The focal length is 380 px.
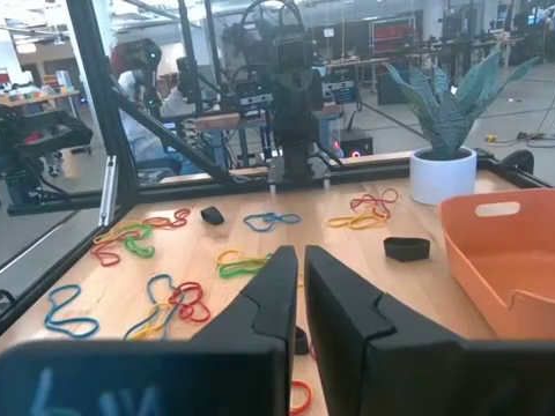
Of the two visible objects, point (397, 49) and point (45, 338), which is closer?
point (45, 338)

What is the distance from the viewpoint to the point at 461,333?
339 millimetres

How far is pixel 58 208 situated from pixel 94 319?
0.502 metres

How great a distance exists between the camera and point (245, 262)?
0.500 meters

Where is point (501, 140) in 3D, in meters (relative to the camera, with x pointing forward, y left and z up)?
(3.418, -2.003, 0.607)

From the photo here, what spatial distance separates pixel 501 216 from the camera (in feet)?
1.395

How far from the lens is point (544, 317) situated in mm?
255

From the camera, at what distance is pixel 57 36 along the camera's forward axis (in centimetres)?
366.1

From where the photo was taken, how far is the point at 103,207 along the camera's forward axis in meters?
0.713

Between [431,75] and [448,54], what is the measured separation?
3.529m

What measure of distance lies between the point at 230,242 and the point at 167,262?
9.8 centimetres

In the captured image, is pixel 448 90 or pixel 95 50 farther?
pixel 95 50

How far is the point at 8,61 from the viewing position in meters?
3.513

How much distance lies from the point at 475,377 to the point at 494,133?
413.4cm

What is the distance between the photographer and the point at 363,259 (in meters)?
0.480

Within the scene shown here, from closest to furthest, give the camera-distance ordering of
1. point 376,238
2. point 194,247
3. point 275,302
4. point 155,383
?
point 155,383, point 275,302, point 376,238, point 194,247

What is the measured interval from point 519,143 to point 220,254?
3648mm

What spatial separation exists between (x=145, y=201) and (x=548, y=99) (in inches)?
179.21

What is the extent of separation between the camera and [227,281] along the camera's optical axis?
46.5cm

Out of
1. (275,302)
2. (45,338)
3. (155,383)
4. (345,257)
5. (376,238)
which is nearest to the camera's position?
(155,383)

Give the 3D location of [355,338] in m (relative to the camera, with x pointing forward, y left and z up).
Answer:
(0.068, -0.014, -0.023)

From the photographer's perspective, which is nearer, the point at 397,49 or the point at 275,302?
the point at 275,302

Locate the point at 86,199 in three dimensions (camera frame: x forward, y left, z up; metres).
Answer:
(0.812, 0.423, 0.019)
